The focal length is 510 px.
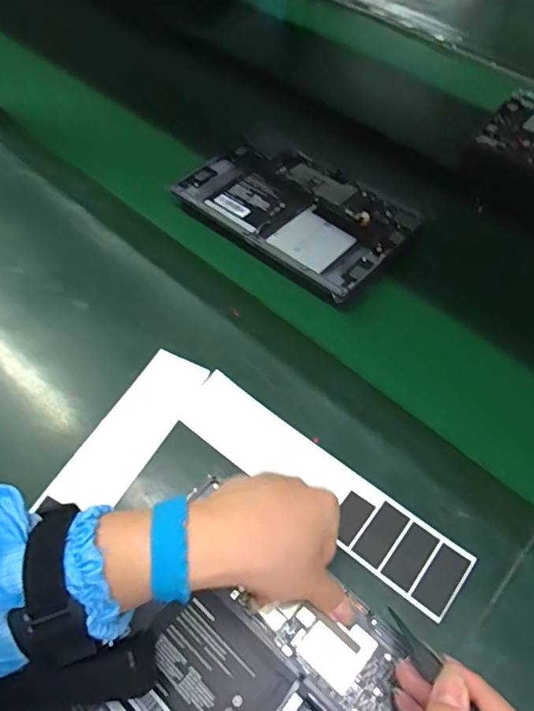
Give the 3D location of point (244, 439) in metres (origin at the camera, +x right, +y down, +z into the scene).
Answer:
(-0.020, 0.074, 0.449)

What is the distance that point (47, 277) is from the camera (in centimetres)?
55.8

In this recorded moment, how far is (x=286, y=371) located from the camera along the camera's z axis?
1.612 feet

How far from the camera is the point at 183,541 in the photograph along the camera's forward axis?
0.873 feet

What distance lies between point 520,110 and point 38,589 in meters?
0.818

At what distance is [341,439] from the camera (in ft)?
1.461

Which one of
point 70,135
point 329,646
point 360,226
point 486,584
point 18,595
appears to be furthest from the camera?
point 70,135

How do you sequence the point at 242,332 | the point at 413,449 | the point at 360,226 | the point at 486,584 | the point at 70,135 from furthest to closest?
the point at 70,135, the point at 360,226, the point at 242,332, the point at 413,449, the point at 486,584

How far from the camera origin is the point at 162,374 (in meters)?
0.483

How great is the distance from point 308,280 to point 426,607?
0.323m

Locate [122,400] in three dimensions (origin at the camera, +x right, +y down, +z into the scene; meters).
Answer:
(-0.131, 0.041, 0.470)

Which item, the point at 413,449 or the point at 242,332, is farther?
the point at 242,332

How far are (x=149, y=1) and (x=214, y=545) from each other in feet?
3.337

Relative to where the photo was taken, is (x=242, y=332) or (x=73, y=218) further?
(x=73, y=218)

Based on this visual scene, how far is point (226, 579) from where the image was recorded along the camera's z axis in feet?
0.906

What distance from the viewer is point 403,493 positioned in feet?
1.359

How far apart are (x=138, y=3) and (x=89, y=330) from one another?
2.449 ft

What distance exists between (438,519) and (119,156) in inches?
23.19

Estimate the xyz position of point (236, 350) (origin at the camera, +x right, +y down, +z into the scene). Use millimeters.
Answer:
(-30, -4, 506)

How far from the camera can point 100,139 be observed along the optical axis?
696 millimetres

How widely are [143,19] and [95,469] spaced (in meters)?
0.875

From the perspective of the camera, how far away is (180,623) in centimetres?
34.4
